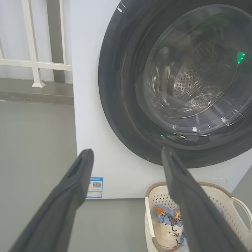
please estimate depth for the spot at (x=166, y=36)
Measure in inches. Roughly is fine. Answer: 14 inches.
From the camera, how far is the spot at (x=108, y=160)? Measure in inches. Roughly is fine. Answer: 19 inches.
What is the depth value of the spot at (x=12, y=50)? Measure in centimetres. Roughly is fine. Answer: 105 centimetres.
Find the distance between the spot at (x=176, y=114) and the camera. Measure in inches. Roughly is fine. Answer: 19 inches.
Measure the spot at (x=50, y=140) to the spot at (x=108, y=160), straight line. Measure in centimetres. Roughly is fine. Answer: 47 centimetres.
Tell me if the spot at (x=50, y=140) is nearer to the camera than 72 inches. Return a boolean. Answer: True
